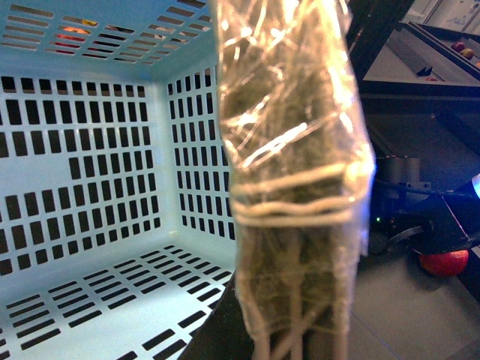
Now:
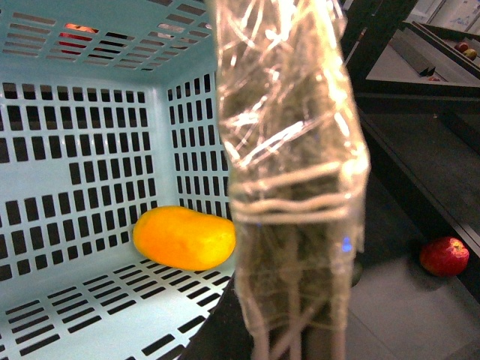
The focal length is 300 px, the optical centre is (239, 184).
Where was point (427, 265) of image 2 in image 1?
[427, 265]
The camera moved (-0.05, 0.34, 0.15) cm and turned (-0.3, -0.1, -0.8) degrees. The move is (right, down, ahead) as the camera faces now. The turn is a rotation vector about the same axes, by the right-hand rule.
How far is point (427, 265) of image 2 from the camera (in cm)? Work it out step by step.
In image 1: (427, 265)
Lens distortion: small
Corrected for the turn = (427, 265) rotated by (0.3, 0.1, 0.8) degrees = (426, 266)
Shift in x = 426 - 427 = -1 px, too small to triangulate
Depth ≈ 66.2 cm
